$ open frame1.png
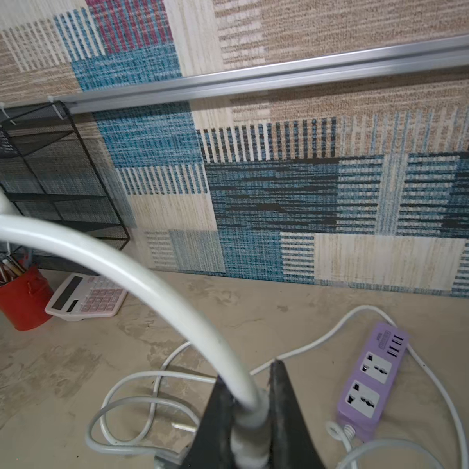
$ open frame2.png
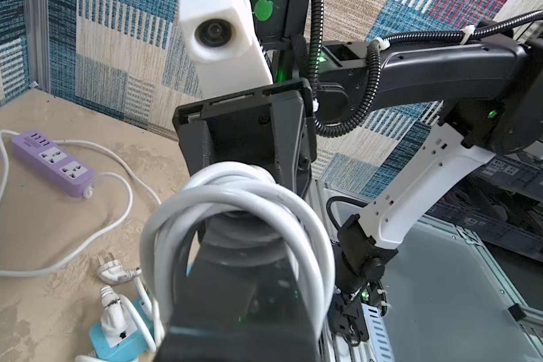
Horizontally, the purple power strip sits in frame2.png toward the left.
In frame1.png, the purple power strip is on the right.
